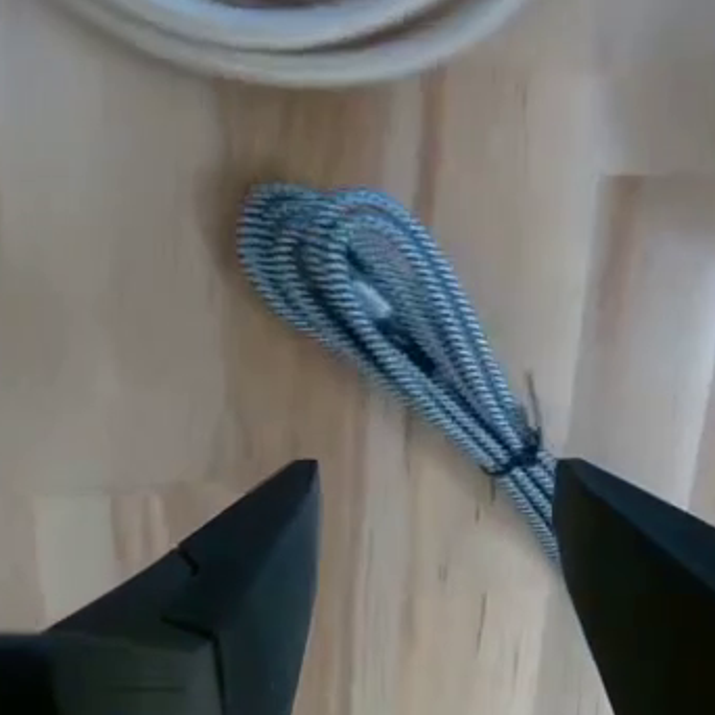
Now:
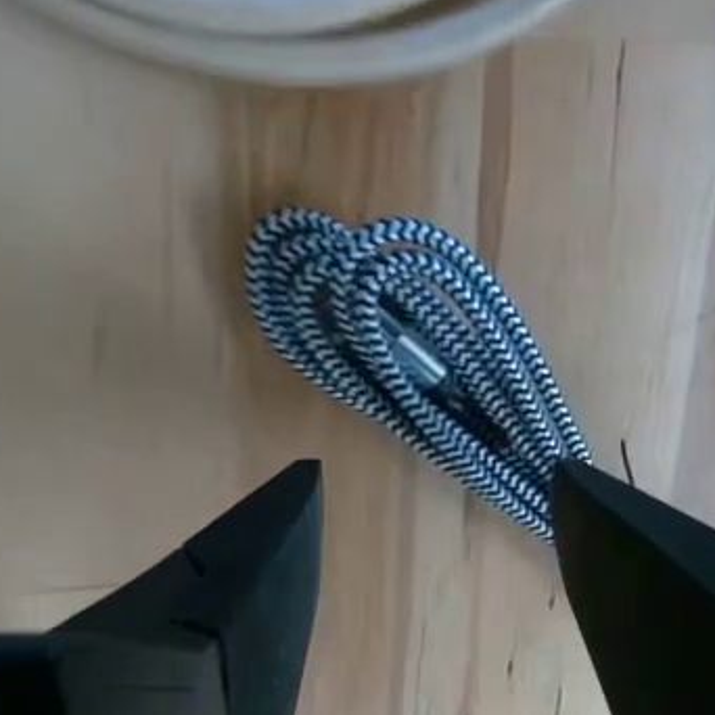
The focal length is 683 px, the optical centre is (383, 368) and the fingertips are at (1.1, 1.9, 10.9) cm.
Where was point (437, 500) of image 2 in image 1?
[383, 421]
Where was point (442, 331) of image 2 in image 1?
[387, 275]
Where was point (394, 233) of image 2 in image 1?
[354, 197]
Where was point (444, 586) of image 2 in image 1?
[389, 498]
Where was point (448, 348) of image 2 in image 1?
[391, 288]
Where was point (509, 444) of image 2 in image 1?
[441, 371]
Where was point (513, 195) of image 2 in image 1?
[444, 177]
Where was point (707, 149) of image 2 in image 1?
[588, 151]
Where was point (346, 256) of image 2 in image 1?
[316, 214]
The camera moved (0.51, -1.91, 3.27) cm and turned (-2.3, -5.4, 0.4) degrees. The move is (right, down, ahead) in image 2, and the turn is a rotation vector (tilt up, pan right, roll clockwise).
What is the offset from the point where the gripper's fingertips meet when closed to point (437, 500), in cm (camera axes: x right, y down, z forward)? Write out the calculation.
Match in image 1: (383, 421)
Lens distortion: small
Corrected for the turn = (383, 421) rotated by (2.3, 5.4, -0.4) degrees = (448, 393)
Parallax in y = 393 − 500 = -107 px
Pixels from centre = 393 − 368 = 25 px
Depth = (focal length × move down − pixels from centre × move ahead) / parallax = (683 × (-1.91) − 25 × 3.27) / (-107) = (-1304.53 − 81.75) / (-107) = -1386.28 / (-107) = 13.0 cm
Right of the camera = (x − centre x) × depth / focal length = (437 − 383) × 13.0 / 683 = 1.0 cm
Down from the camera = (y − centre y) × depth / focal length = (500 − 368) × 13.0 / 683 = 2.5 cm
Offset = (right, down, depth) − fingertips = (1.0, 2.5, 13.0) − (1.1, 1.9, 10.9) = (-0.1, 0.6, 2.1) cm
If I closed now, would that point be between the fingertips? no
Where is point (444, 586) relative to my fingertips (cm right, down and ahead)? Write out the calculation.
Match in image 1: (389, 498)
Lens distortion: small
Corrected for the turn = (389, 498) rotated by (2.3, 5.4, -0.4) degrees = (454, 470)
Parallax in y = 470 − 586 = -116 px
Pixels from centre = 470 − 368 = 102 px
Depth = (focal length × move down − pixels from centre × move ahead) / parallax = (683 × (-1.91) − 102 × 3.27) / (-116) = (-1304.53 − 333.54) / (-116) = -1638.07 / (-116) = 14.1 cm
Right of the camera = (x − centre x) × depth / focal length = (444 − 383) × 14.1 / 683 = 1.3 cm
Down from the camera = (y − centre y) × depth / focal length = (586 − 368) × 14.1 / 683 = 4.5 cm
Offset = (right, down, depth) − fingertips = (1.3, 4.5, 14.1) − (1.1, 1.9, 10.9) = (0.2, 2.6, 3.2) cm
If I closed now, would that point be between the fingertips? no
